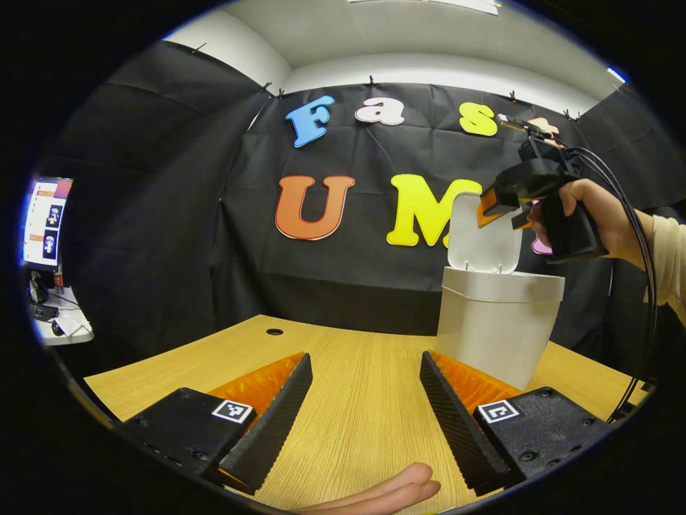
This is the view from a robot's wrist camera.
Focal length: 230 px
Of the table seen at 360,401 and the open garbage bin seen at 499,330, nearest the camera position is the open garbage bin.
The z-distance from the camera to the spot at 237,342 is 53 centimetres.
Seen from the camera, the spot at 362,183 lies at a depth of 83 centimetres.
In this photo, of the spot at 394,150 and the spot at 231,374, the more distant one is the spot at 394,150.
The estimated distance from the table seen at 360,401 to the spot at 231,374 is 26 centimetres.
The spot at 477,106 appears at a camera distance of 77 centimetres.
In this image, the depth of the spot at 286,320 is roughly 79 centimetres.
